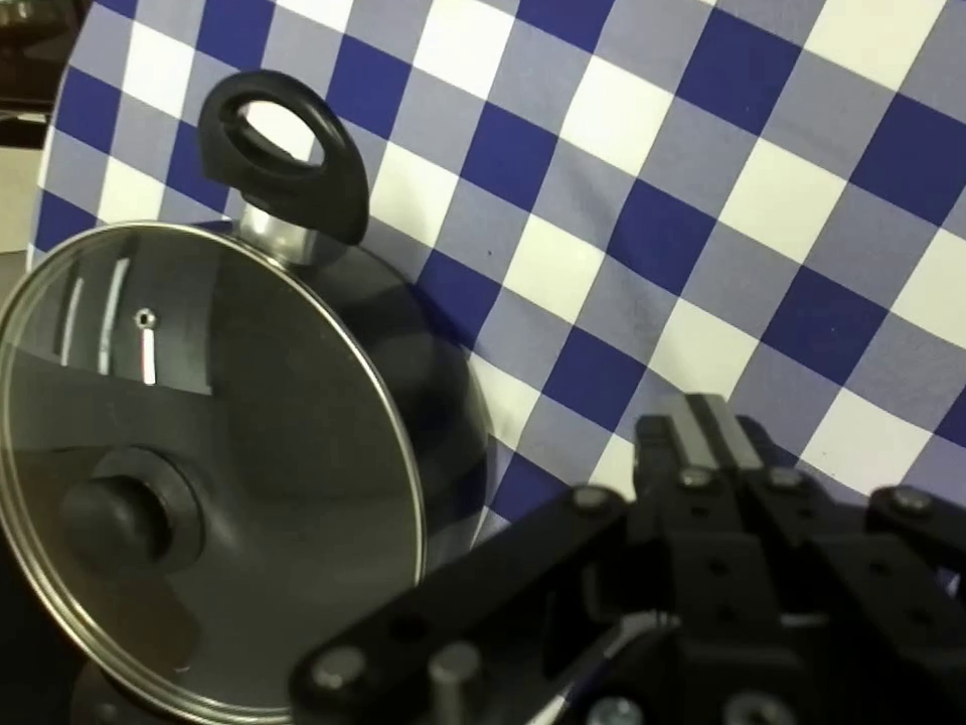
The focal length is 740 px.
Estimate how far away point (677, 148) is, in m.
0.355
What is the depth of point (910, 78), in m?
0.318
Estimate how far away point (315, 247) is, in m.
0.332
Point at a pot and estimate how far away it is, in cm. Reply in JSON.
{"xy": [235, 436], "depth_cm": 33.3}
